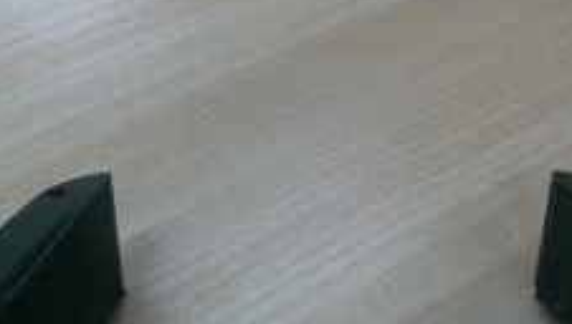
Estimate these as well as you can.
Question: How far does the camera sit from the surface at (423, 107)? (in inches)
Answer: approximately 4.9in

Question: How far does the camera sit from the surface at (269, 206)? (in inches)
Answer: approximately 4.4in

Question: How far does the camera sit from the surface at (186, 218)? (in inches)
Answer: approximately 4.4in

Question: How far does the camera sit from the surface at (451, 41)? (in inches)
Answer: approximately 5.3in

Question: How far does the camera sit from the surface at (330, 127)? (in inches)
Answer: approximately 4.8in

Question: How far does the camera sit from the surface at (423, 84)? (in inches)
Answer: approximately 5.0in

